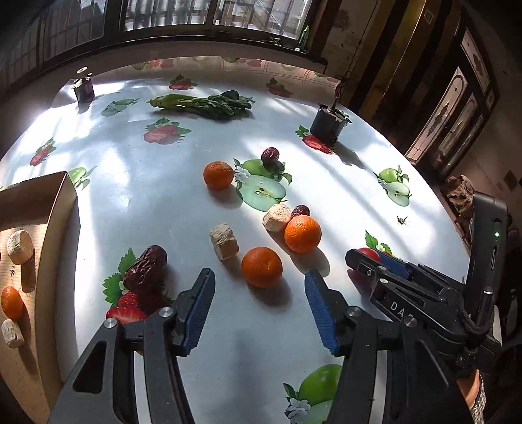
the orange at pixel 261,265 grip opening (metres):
0.03
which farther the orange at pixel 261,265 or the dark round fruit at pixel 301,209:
dark round fruit
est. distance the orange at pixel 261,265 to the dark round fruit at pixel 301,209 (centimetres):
8
